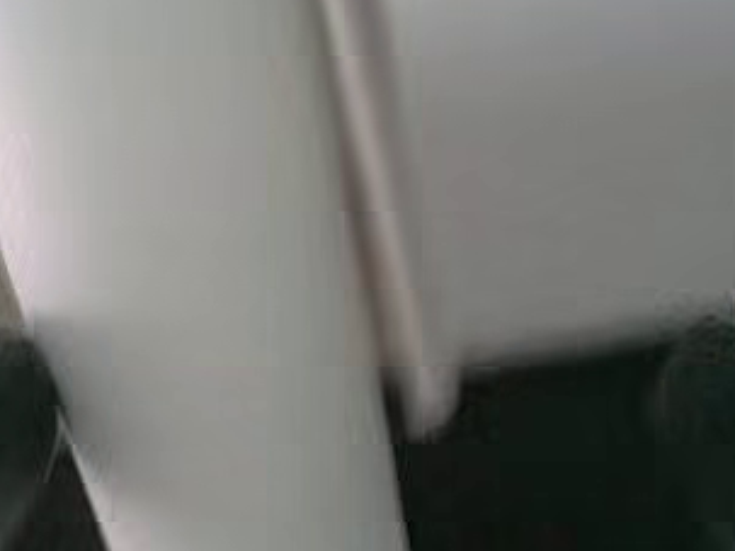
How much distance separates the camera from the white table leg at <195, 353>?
9.5 centimeters

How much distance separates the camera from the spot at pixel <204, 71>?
8.8 centimeters

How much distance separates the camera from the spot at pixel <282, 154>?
9.3 centimeters

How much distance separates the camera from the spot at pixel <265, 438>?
9.9 centimeters

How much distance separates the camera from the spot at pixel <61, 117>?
8.6 centimeters

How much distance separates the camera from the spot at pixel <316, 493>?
10.3 centimeters

